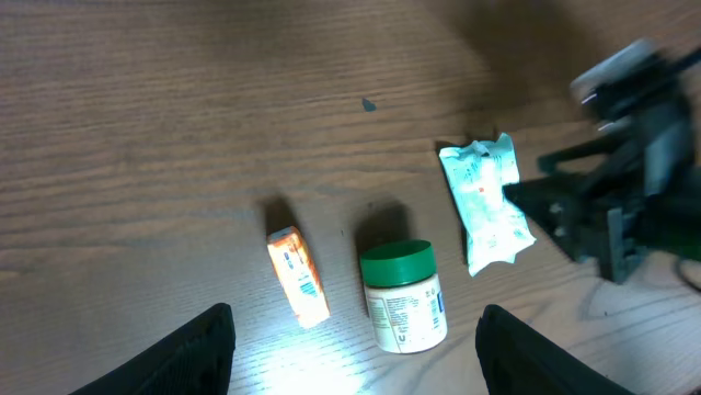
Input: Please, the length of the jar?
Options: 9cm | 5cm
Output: 9cm
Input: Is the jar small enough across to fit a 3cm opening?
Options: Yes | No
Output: No
